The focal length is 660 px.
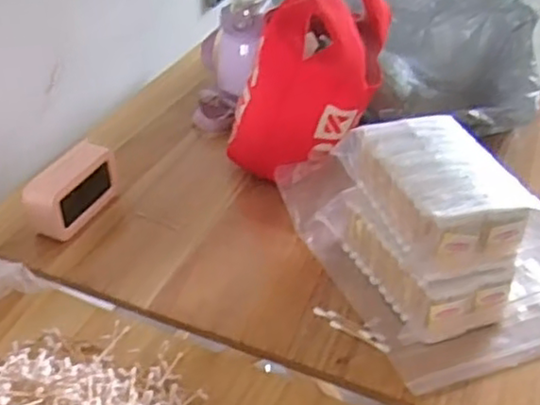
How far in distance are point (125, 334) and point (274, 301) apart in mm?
182

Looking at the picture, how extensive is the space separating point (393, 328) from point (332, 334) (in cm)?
6.7

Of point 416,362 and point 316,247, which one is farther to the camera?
point 316,247

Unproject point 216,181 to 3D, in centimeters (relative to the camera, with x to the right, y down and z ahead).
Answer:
(-7.9, -2.8, 97.3)

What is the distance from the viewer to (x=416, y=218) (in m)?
0.695

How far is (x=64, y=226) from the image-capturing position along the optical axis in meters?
0.833

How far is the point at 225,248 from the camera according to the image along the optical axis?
0.857 m

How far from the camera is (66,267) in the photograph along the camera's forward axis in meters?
0.818

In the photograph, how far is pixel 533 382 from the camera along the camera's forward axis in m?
0.698

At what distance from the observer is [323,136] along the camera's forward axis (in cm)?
92.0

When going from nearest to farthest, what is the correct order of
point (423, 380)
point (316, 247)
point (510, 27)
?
1. point (423, 380)
2. point (316, 247)
3. point (510, 27)

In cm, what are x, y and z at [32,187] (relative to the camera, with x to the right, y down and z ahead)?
(-29.6, -1.7, 81.6)

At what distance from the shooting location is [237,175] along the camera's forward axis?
985mm

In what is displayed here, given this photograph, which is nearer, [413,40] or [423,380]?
[423,380]

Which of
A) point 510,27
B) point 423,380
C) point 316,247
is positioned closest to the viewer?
point 423,380

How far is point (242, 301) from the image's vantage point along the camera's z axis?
78.2cm

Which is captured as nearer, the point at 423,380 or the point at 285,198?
the point at 423,380

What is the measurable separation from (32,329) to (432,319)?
437 mm

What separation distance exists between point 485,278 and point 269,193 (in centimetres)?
34.1

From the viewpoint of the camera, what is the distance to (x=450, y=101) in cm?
109.6

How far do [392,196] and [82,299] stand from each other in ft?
1.225

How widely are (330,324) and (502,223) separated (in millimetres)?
213

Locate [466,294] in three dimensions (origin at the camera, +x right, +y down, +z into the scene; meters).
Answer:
(0.210, 0.100, 0.710)
